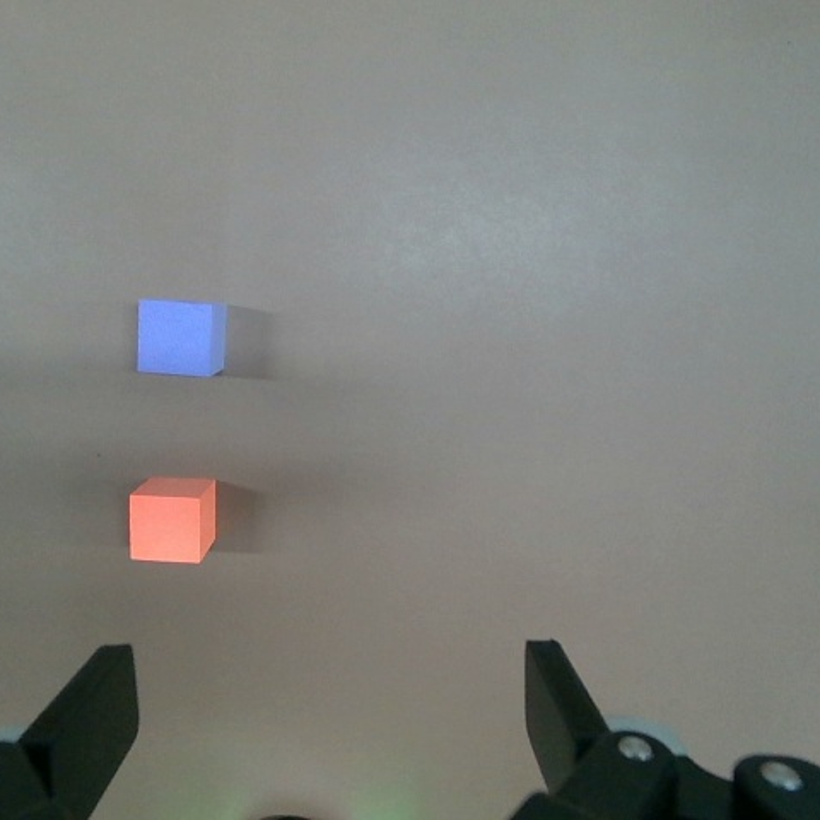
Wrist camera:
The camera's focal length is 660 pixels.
how much do i slide the jaws over and up or down so they're lined up on the blue block at (183, 333)
Use inches. Roughly is fine. left 6 / up 3
Operator check: the orange block at (171, 511) left or right of TCP? left
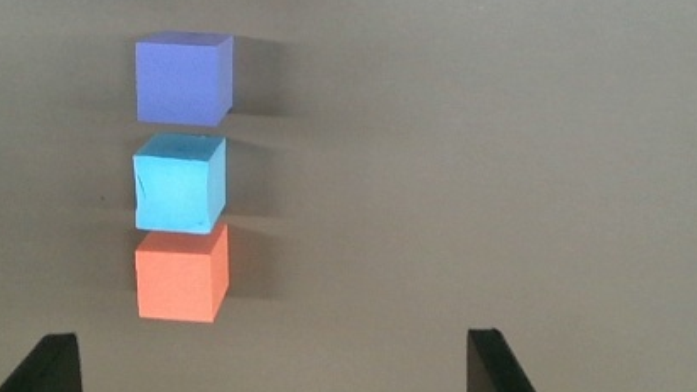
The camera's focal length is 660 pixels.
Operator check: the blue block at (180, 168) left or right of TCP? left
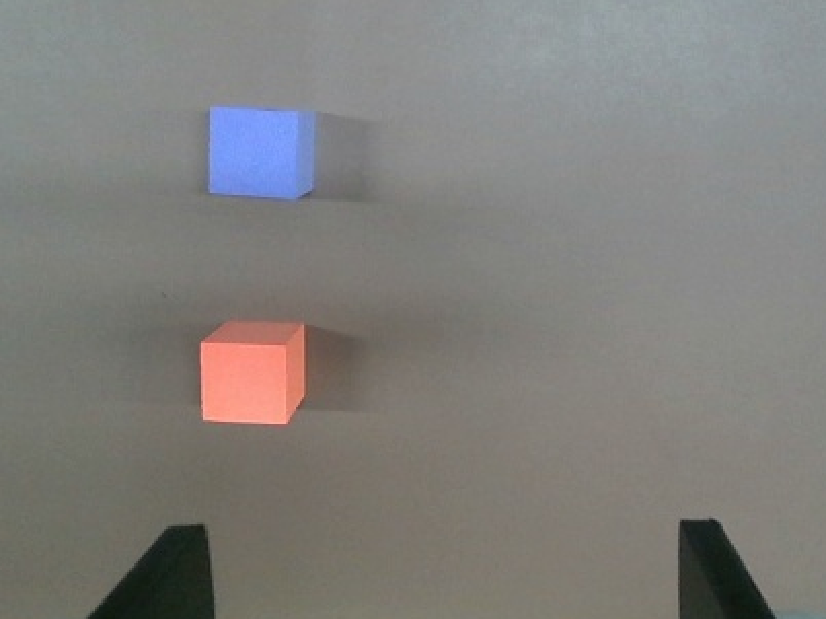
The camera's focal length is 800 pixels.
Operator check: the orange block at (253, 360) left or right of TCP? left
